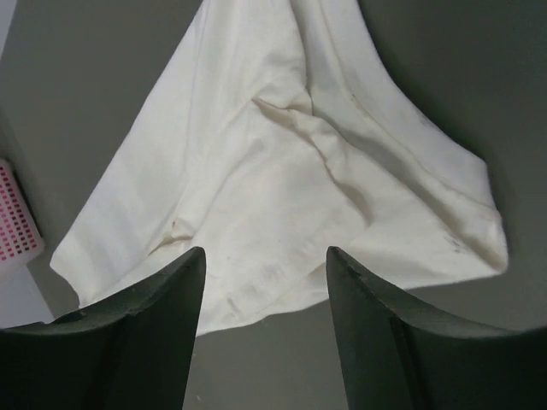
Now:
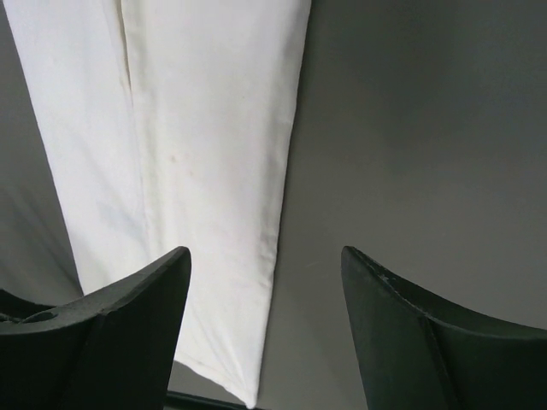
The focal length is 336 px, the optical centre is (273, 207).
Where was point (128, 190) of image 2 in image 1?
hidden
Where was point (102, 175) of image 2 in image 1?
hidden
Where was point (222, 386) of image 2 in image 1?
out of view
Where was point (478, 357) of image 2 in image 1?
on the gripper
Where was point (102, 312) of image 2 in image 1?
on the gripper
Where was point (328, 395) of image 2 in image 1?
out of view
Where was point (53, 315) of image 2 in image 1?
on the gripper
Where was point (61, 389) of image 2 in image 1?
on the gripper
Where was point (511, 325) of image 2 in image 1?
on the gripper
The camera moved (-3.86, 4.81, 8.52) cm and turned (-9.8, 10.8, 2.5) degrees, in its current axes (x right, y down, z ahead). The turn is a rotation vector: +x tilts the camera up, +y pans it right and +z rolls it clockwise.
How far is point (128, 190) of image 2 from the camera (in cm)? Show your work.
Same point in image 1: hidden, so can't triangulate
Depth ≈ 28.7 cm
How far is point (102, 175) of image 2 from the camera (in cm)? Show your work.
Same point in image 1: hidden, so can't triangulate
Depth ≈ 29.3 cm
